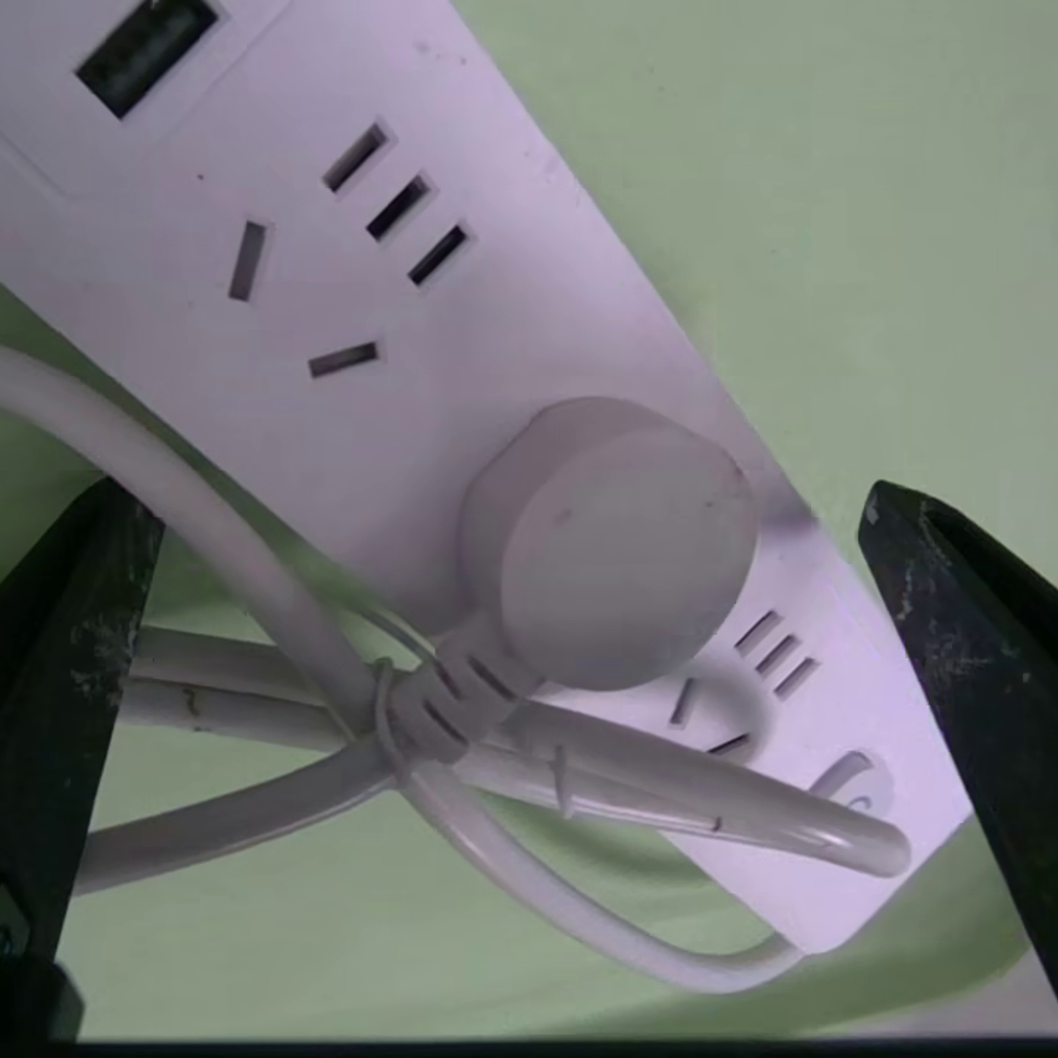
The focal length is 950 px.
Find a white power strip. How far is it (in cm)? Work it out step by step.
Position in the image: (307, 237)
Edge pixels: (250, 490), (545, 140)
Size in the image = √((545 - 250)² + (490 - 140)²) = 458 px
Actual size ≈ 4.5 cm
Distance = focal length × actual size / size in the image = 950 × 4.5 / 458 = 9.3 cm
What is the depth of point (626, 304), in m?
0.10
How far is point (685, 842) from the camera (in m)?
0.14
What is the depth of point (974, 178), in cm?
15.1
